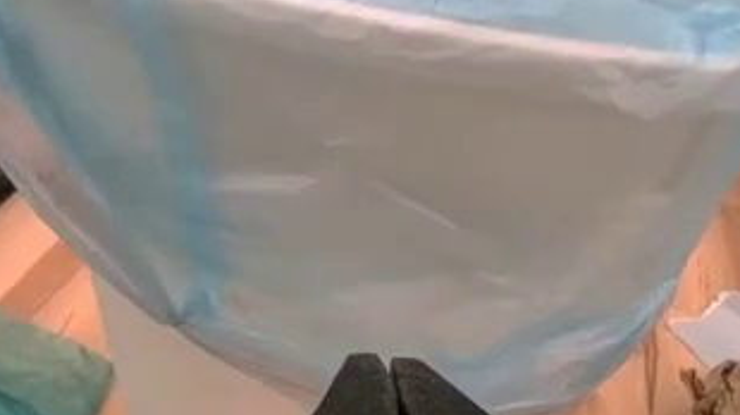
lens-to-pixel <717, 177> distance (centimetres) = 15.5
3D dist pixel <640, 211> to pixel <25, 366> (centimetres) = 33.0
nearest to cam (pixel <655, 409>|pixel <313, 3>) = pixel <313, 3>
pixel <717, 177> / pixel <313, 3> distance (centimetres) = 8.5
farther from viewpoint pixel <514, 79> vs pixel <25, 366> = pixel <25, 366>
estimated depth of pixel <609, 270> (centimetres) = 16.4
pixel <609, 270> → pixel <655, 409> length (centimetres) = 32.9
